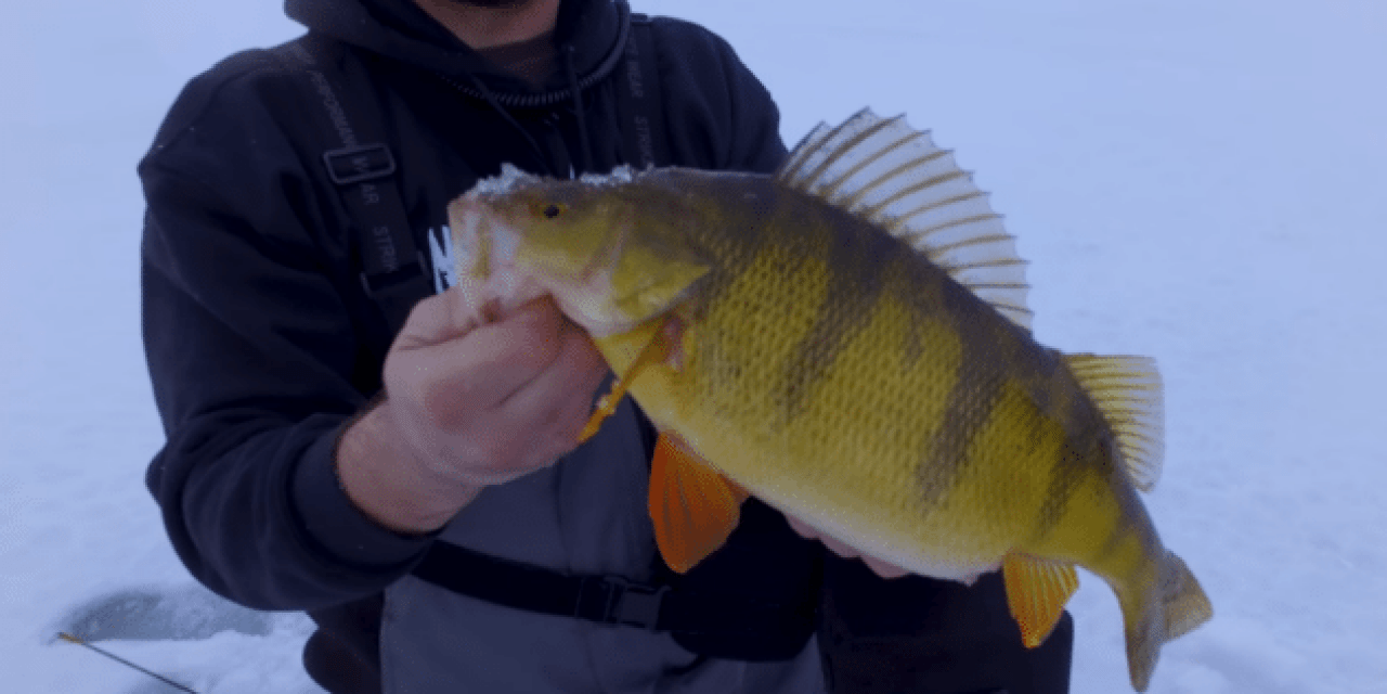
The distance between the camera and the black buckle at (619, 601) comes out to 80.4 centimetres.
